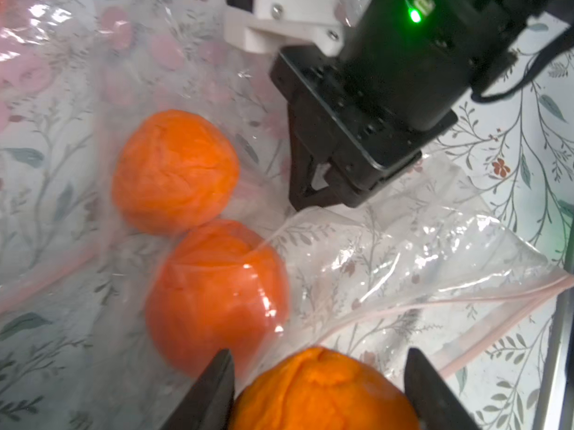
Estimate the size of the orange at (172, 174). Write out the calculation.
Actual span ~ 6.0 cm
Edges: (126, 144), (223, 208)
Span in the image = sqrt((223 - 126)**2 + (208 - 144)**2) = 116 px
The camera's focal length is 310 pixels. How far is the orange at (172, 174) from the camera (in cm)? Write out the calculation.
Depth = focal length * actual span / span in the image = 310 * 6.0 / 116 = 16.0 cm
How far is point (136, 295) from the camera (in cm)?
19.9
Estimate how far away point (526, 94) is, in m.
0.302
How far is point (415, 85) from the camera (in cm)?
12.6
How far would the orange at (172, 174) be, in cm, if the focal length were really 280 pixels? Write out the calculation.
Depth = focal length * actual span / span in the image = 280 * 6.0 / 116 = 14.5 cm
